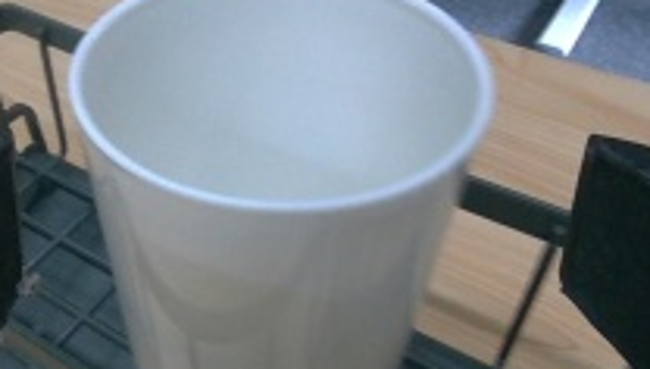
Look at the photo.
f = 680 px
(1) How far into the scene is the spot at (557, 192), counting from the camera?
Solution: 0.321 m
(2) Next, the distance between the spot at (401, 20) and the spot at (245, 136).
Solution: 0.048 m
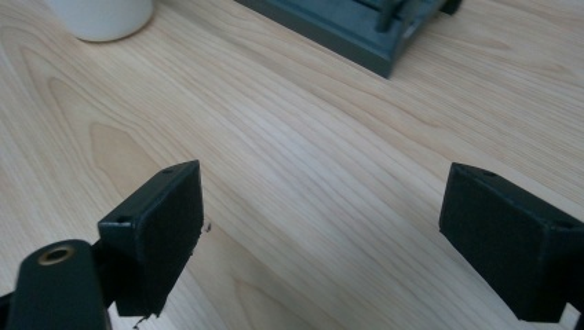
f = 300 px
(3) How far into the scene is the spot at (163, 150), counting from the camera?
Solution: 0.162 m
(4) Next, the distance between the spot at (554, 37) and the spot at (502, 180).
Solution: 0.199 m
